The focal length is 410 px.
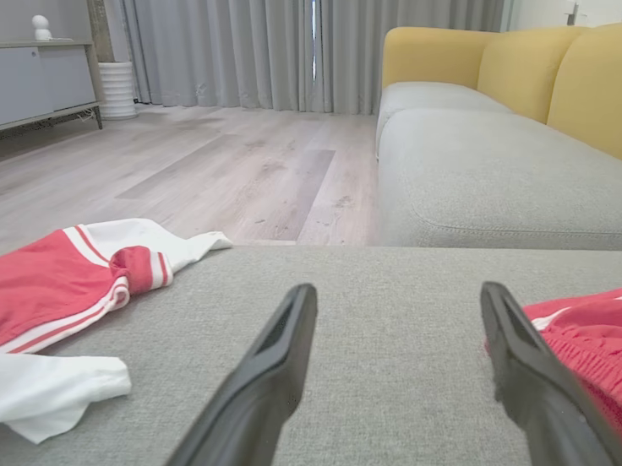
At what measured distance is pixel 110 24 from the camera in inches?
134.31

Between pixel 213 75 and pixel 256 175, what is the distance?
82.33 inches

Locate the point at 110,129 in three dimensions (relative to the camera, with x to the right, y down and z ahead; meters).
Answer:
(-1.206, -0.630, 2.855)

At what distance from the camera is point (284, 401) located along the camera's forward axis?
7.9cm

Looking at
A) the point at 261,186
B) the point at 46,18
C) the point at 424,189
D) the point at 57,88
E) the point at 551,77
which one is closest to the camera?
the point at 424,189

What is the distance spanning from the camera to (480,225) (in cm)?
55.2

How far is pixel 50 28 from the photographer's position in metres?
2.879

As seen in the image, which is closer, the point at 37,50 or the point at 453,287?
the point at 453,287

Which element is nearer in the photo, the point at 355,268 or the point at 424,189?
the point at 355,268

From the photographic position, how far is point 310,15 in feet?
11.157

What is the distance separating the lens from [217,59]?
11.926 feet

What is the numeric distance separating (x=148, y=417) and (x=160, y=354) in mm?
51

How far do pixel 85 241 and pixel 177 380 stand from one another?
22.2 cm

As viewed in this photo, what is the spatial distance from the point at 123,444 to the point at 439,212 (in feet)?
1.601

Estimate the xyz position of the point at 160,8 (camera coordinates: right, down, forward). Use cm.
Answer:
(-112.6, -173.2, 354.8)

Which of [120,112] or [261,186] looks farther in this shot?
[120,112]

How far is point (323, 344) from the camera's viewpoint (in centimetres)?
26.2

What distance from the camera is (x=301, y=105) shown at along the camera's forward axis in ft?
12.058

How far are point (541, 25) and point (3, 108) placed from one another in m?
2.803

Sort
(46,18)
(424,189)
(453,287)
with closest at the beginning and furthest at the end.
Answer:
(453,287) < (424,189) < (46,18)

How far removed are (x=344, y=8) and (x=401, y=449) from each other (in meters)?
3.661

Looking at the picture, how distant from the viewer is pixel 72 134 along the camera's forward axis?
2.692m

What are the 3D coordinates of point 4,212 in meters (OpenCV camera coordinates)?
(-1.014, -0.065, 1.589)
